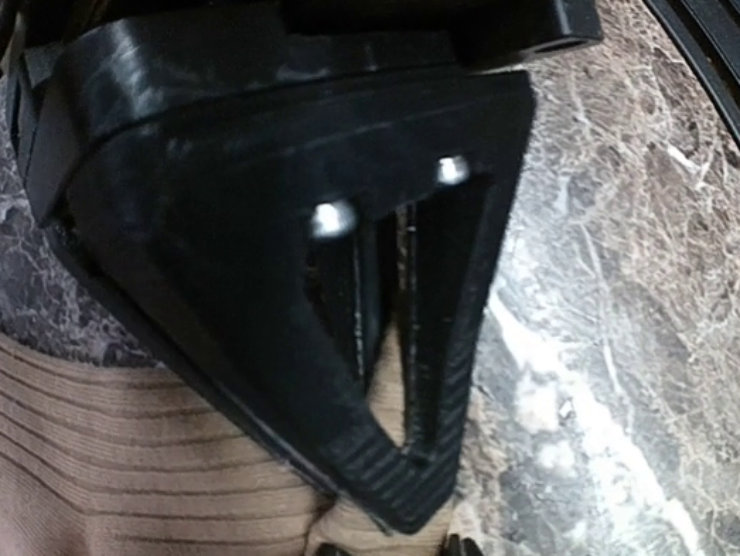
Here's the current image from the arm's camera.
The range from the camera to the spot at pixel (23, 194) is 12.1 cm.
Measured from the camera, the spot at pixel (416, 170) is 5.4 cm away.
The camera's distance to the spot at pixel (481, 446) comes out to 10.3 cm.
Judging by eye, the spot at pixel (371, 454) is 6.7 cm from the camera.
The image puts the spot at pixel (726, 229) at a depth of 11.2 cm.
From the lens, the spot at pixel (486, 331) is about 10.9 cm away.
